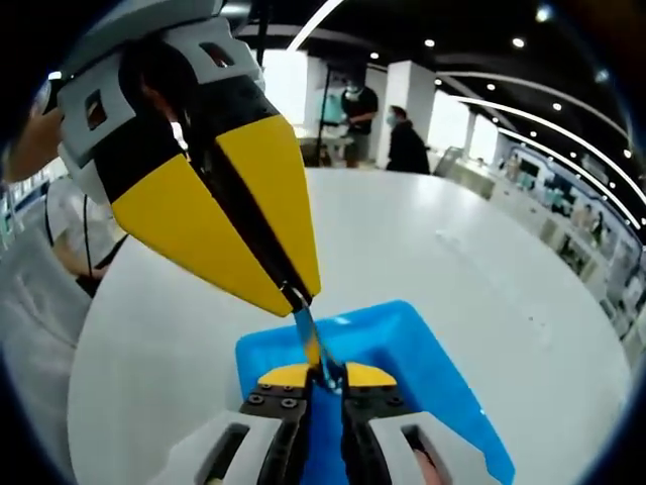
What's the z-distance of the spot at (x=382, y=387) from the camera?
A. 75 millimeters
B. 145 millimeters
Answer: A
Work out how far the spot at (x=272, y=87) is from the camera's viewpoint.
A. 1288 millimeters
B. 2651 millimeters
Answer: B
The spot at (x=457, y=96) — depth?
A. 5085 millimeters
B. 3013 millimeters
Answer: B
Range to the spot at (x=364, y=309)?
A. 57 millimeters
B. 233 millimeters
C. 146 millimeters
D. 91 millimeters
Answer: C
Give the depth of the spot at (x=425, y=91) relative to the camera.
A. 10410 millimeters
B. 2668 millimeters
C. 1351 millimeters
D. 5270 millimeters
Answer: B
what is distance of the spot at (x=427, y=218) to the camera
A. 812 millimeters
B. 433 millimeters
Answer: B
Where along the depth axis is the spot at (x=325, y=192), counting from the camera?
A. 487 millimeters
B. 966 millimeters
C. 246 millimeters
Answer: A
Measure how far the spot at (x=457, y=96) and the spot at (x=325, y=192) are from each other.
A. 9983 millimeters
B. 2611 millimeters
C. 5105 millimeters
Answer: C
